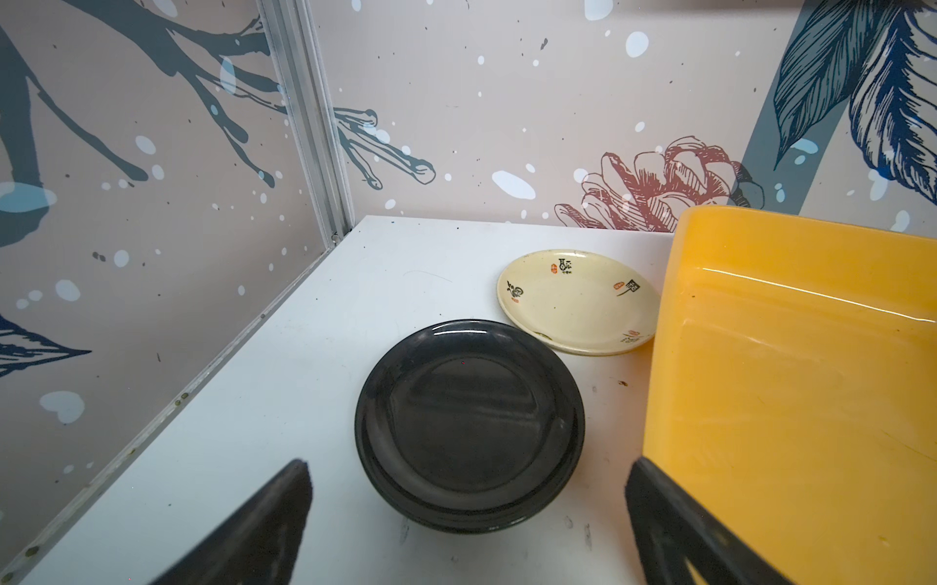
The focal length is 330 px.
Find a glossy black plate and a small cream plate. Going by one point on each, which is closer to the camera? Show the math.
Glossy black plate: pixel (469, 425), depth ≈ 22.4 cm
Small cream plate: pixel (577, 301), depth ≈ 32.7 cm
Comparison: 22.4 < 32.7
Closer to the camera: glossy black plate
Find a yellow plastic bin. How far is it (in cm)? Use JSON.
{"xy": [791, 379], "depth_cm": 24.1}
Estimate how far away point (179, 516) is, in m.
0.187
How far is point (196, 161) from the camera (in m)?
0.313
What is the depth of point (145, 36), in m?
0.265
